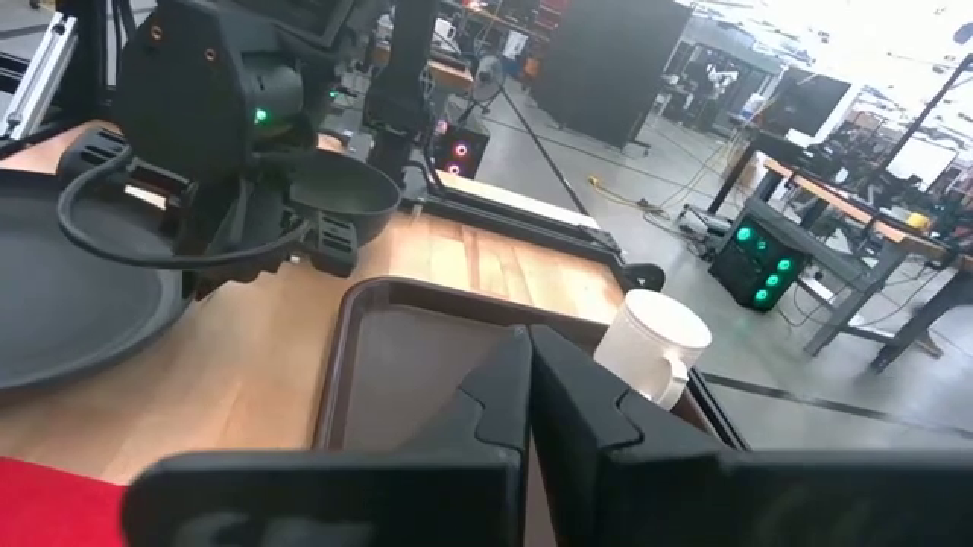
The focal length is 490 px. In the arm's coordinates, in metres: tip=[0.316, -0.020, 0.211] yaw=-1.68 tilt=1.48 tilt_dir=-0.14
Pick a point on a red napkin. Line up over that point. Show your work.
Red napkin: at (58, 506)
Going straight down, the gripper lands: below the picture
Gap right in the picture ~ -0.161 m
Gap up in the picture ~ 0.077 m
Picture right, in the arm's axes = (cos(yaw), sin(yaw)) = (cos(-1.68), sin(-1.68)) = (-0.109, -0.994)
Picture up, in the arm's axes = (-sin(yaw), cos(yaw)) = (0.994, -0.109)
Move = gap right * picture right + gap up * picture up = -0.161 * (-0.109, -0.994) + 0.077 * (0.994, -0.109) = (0.094, 0.152) m
Target = tip + move = (0.316, -0.020) + (0.094, 0.152) = (0.410, 0.132) m
Distance to move = sqrt(0.094**2 + 0.152**2) = 0.179 m
Lined up before the move (within 0.02 m)? 0.179 >= 0.02, so no
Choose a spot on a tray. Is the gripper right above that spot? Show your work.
Tray: at (417, 333)
Going straight down, the gripper lands: below the picture
Gap right in the picture ~ -0.006 m
Gap up in the picture ~ 0.303 m
Picture right, in the arm's axes = (cos(yaw), sin(yaw)) = (cos(-1.68), sin(-1.68)) = (-0.109, -0.994)
Picture up, in the arm's axes = (-sin(yaw), cos(yaw)) = (0.994, -0.109)
Move = gap right * picture right + gap up * picture up = -0.006 * (-0.109, -0.994) + 0.303 * (0.994, -0.109) = (0.302, -0.027) m
Target = tip + move = (0.316, -0.020) + (0.302, -0.027) = (0.618, -0.047) m
Distance to move = sqrt(0.302**2 + (-0.027)**2) = 0.303 m
Lined up (within 0.02 m)? 0.303 >= 0.02, so no
